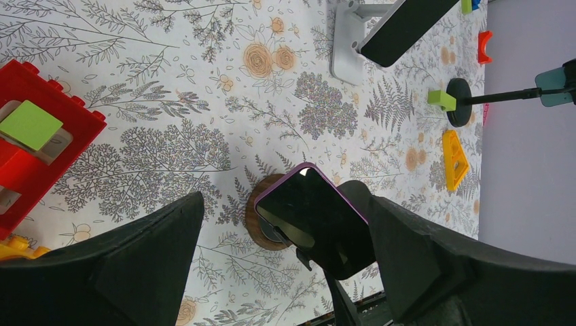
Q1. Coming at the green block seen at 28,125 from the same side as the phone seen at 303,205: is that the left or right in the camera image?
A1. Right.

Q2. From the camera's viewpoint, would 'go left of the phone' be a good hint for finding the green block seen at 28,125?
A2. Yes.

